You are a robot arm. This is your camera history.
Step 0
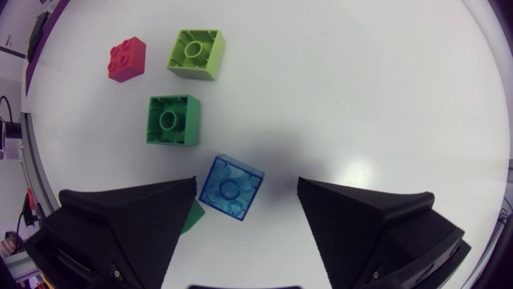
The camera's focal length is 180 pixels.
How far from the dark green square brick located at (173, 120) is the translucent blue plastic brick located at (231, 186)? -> about 0.060 metres
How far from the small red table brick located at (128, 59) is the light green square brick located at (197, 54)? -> about 0.069 metres
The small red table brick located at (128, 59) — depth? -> about 0.119 metres
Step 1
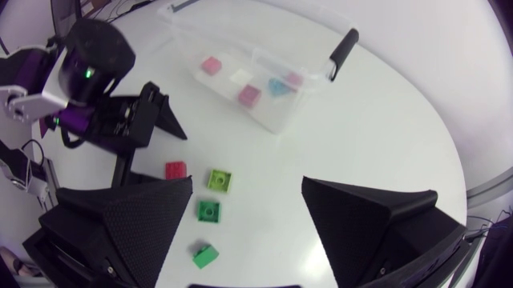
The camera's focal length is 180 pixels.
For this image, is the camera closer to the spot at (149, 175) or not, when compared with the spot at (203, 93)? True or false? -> true
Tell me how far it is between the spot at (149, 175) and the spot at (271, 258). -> about 0.248 metres
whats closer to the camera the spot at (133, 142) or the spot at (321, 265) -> the spot at (133, 142)
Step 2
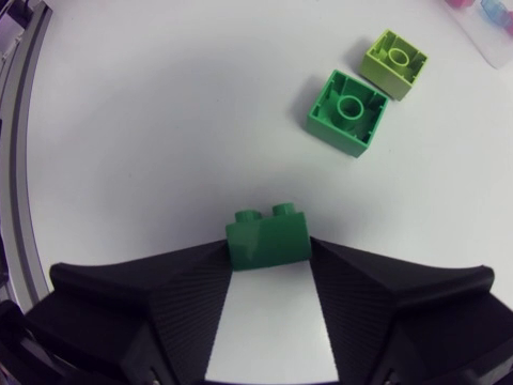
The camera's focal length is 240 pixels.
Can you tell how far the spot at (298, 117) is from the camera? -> about 0.129 metres
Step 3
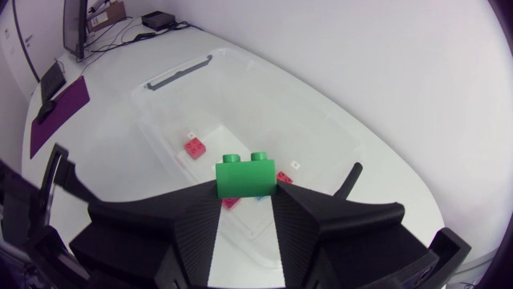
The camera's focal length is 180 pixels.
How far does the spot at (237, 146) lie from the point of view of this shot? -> about 0.385 metres
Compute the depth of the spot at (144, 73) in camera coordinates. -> about 0.513 metres
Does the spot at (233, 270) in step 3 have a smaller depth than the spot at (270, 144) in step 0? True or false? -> false
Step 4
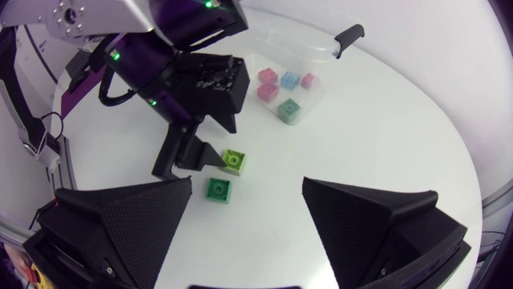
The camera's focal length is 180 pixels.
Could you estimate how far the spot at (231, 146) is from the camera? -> about 0.311 metres
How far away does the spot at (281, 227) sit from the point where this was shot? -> about 0.235 metres
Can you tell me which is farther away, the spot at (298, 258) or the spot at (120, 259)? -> the spot at (298, 258)
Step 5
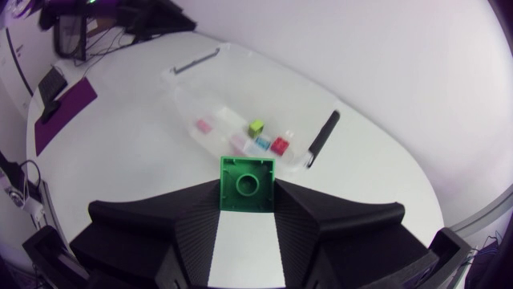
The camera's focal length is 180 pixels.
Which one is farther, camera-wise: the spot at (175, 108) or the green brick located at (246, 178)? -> the spot at (175, 108)
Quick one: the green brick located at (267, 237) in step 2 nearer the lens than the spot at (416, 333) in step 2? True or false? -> false
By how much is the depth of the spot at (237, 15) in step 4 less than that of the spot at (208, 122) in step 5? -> 0.135 metres
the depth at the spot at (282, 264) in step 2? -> about 0.118 metres
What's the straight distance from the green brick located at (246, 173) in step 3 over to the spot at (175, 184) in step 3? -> about 0.274 metres
